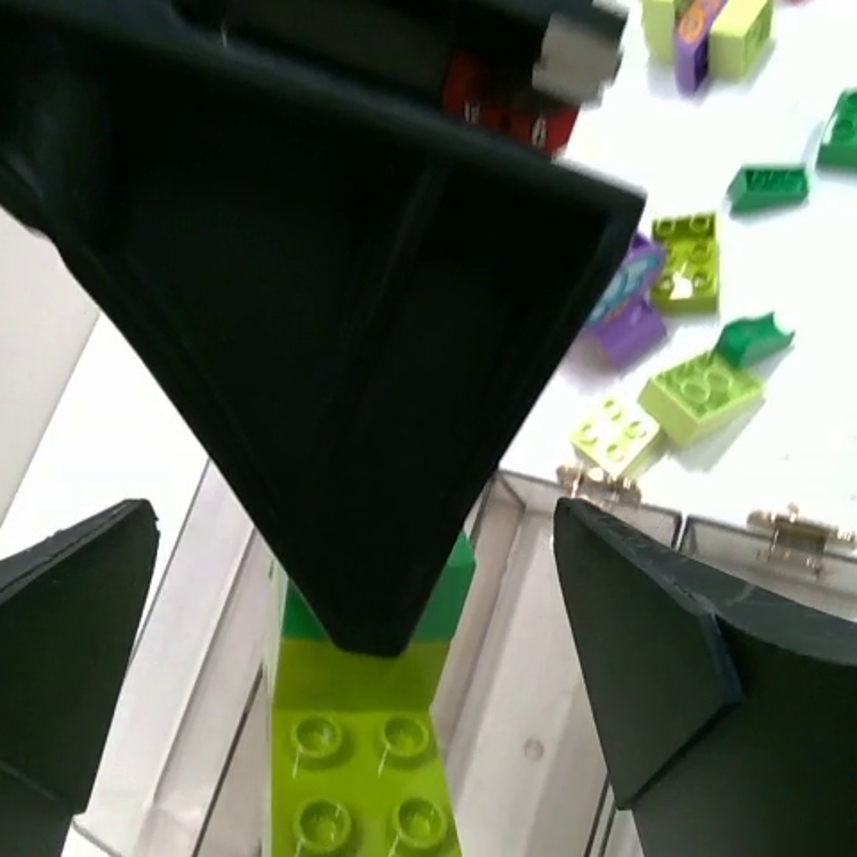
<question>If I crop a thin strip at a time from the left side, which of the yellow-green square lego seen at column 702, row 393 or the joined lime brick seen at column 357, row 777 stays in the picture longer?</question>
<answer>The yellow-green square lego</answer>
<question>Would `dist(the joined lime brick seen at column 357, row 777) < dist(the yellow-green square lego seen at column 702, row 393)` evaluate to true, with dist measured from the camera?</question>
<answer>Yes</answer>
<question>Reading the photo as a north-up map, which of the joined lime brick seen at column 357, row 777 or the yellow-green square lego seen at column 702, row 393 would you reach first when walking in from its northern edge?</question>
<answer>The yellow-green square lego</answer>
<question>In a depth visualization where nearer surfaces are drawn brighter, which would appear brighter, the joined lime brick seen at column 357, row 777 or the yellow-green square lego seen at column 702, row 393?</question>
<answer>The joined lime brick</answer>
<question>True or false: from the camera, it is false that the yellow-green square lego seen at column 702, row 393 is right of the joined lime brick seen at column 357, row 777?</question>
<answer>False</answer>
